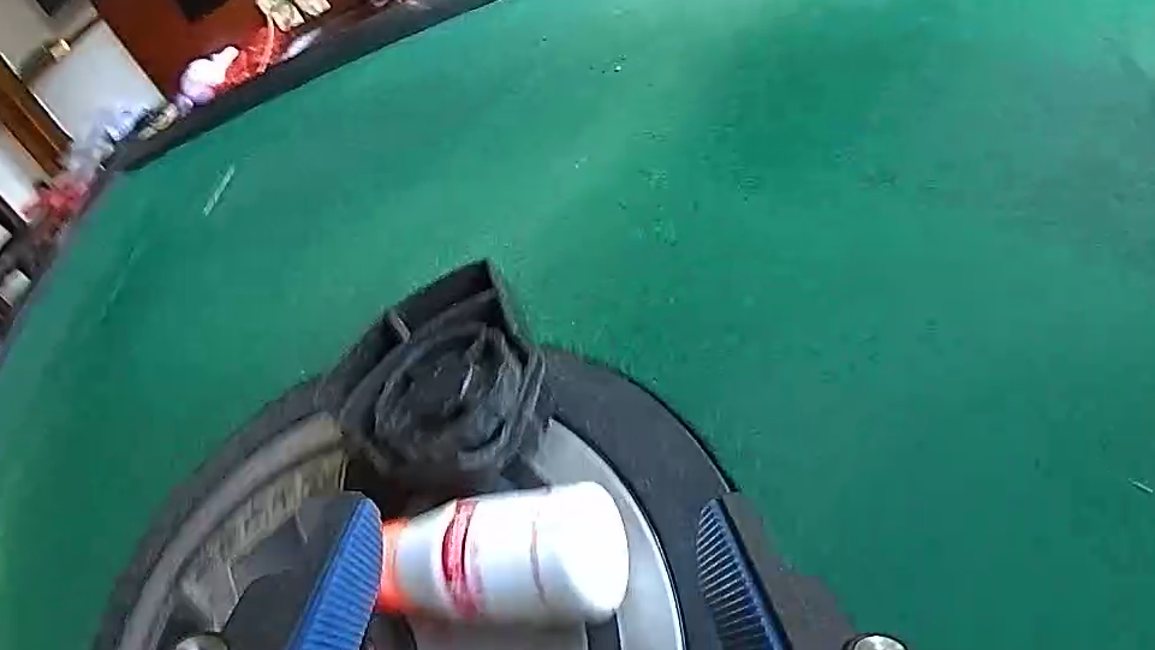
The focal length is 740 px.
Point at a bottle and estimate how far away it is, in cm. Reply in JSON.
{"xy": [524, 553], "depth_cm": 14.5}
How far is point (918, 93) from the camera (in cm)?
21.3
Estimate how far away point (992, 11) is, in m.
0.222
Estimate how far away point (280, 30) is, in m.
2.003
